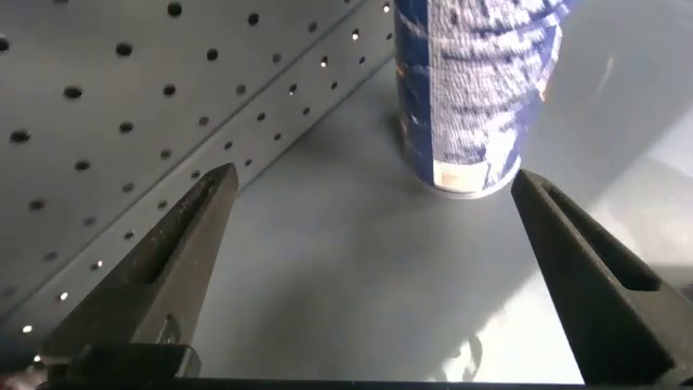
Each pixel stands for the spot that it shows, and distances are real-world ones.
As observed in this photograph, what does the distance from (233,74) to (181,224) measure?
9.7 cm

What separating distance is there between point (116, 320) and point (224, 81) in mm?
126

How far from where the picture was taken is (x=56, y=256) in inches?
6.68

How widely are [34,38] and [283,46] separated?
0.314ft

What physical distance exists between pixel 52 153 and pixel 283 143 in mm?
116

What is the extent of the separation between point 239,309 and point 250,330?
0.014m

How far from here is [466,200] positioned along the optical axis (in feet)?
0.658

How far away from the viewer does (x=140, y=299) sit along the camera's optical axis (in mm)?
74

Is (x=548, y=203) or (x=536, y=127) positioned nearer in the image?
(x=548, y=203)

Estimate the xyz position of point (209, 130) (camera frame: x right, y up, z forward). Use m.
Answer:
(-0.070, 0.035, 0.179)

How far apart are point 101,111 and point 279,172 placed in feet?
0.345

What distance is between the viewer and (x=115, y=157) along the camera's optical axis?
15.6 cm

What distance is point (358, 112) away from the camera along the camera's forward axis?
0.231m

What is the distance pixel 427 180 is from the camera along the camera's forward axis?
0.198m

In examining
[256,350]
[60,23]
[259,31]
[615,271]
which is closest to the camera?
[615,271]

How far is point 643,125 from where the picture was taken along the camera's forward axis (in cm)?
19.6

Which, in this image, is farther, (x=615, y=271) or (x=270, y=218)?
(x=270, y=218)

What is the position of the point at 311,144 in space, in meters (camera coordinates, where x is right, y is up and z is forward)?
(-0.023, 0.035, 0.229)

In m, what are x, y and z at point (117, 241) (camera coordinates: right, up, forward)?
(-0.123, -0.022, 0.188)

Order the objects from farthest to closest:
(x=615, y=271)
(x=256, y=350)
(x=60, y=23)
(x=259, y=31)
(x=256, y=350) → (x=259, y=31) → (x=60, y=23) → (x=615, y=271)

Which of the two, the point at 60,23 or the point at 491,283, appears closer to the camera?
the point at 60,23

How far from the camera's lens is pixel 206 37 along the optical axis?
14.6cm

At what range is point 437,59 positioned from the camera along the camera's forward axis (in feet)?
0.412
